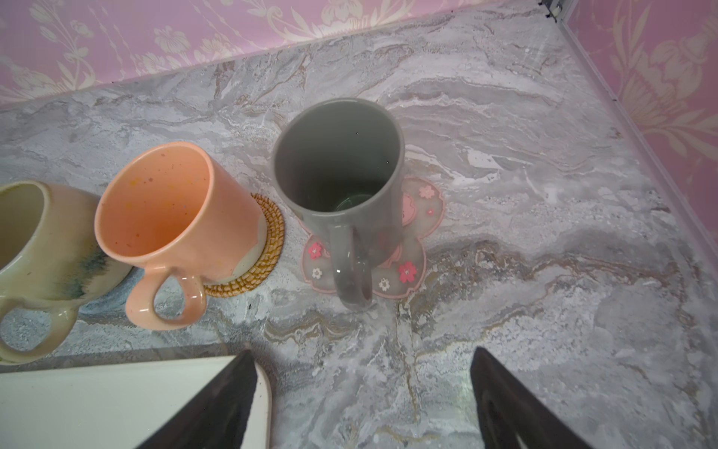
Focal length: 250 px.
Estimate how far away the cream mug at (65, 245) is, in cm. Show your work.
Actual size ~ 12.4 cm
Opposite edges: (65, 186), (65, 337)
Apparent size = 337 - 186 = 151 px
Depth = focal length * actual size / apparent size = 250 * 12.4 / 151 = 20.5 cm
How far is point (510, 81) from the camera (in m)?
0.302
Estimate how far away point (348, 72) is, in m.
0.351
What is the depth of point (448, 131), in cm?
28.6
